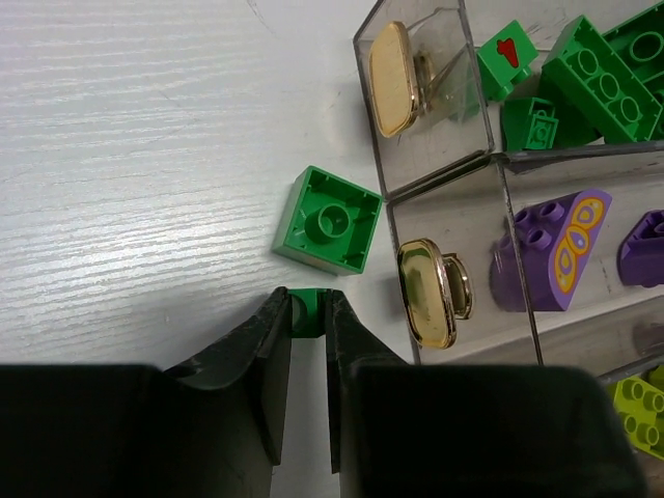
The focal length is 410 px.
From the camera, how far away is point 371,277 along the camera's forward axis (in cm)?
17.8

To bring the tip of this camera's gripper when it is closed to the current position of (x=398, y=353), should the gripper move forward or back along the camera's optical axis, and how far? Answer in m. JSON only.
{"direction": "forward", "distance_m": 0.029}

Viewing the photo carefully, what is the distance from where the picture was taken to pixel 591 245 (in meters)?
0.179

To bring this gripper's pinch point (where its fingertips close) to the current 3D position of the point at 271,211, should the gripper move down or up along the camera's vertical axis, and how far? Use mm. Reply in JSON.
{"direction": "up", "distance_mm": 34}

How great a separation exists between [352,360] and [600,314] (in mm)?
202

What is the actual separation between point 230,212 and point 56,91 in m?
0.073

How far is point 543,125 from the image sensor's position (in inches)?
7.76

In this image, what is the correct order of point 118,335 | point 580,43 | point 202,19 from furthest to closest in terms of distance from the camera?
point 580,43, point 202,19, point 118,335

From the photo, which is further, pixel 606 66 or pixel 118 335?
pixel 606 66

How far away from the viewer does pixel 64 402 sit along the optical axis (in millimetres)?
32

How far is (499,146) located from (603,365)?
0.116 metres

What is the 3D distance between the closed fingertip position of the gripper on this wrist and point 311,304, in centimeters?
0.5

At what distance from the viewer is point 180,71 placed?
0.520ft

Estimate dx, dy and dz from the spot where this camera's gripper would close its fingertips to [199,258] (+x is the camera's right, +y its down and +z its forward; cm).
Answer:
(-4.2, -1.5, 0.4)

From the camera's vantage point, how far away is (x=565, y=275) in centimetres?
17.1

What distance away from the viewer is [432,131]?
0.144 metres

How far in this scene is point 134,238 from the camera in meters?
0.146

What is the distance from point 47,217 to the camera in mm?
137

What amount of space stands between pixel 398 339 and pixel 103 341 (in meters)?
0.116

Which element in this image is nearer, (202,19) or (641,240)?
(202,19)

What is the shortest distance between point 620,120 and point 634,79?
0.072 feet

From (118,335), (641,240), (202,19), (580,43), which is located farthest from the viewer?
(641,240)

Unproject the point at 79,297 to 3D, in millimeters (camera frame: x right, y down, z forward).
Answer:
(-84, 15, 138)

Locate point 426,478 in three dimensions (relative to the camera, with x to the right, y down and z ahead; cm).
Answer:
(0.7, 1.6, 2.9)

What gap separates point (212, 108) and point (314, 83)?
0.047m

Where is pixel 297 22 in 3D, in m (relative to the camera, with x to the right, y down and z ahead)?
(-0.012, -0.102, 0.179)

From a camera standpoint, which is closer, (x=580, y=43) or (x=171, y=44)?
(x=171, y=44)
